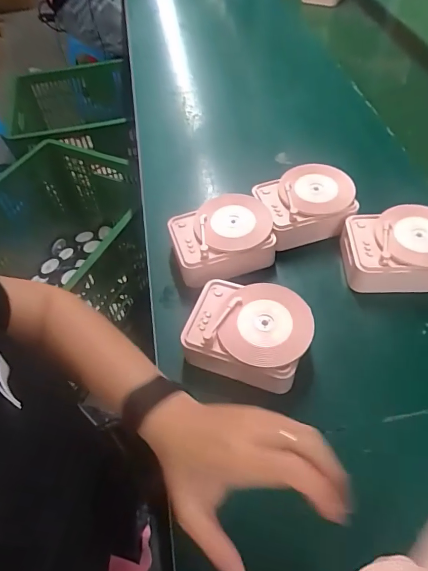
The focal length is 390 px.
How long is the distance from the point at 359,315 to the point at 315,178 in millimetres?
198

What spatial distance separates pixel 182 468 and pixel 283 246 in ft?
1.08

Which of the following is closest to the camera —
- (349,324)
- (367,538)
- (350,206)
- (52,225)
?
(367,538)

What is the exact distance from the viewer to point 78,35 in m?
1.62

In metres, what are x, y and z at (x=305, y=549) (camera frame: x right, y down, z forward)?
(0.083, 0.238, 0.355)

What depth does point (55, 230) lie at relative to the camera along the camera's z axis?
1.48 m

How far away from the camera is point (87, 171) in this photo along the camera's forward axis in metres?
1.36

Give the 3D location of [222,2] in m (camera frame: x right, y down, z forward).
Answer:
(0.026, -0.876, 1.220)

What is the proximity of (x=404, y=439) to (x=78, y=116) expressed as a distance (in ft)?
6.27

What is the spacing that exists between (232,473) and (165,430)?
6.6cm

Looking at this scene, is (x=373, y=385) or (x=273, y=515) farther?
(x=373, y=385)

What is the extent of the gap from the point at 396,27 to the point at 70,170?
1058 millimetres

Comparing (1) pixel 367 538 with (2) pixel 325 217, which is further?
(2) pixel 325 217

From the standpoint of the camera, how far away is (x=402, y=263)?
464 millimetres

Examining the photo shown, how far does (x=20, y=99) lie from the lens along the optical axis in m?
1.51

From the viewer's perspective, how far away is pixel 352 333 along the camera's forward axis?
1.531 ft

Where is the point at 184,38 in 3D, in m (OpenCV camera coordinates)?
(-0.112, -0.935, 1.495)

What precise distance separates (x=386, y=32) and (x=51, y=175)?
1127 mm

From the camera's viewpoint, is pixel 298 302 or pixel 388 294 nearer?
pixel 298 302

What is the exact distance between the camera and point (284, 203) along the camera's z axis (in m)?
0.54

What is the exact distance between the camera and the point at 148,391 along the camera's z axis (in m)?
0.34

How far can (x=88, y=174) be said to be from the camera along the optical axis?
1361 mm

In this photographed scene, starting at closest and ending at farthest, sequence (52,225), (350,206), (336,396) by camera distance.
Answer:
(336,396) → (350,206) → (52,225)
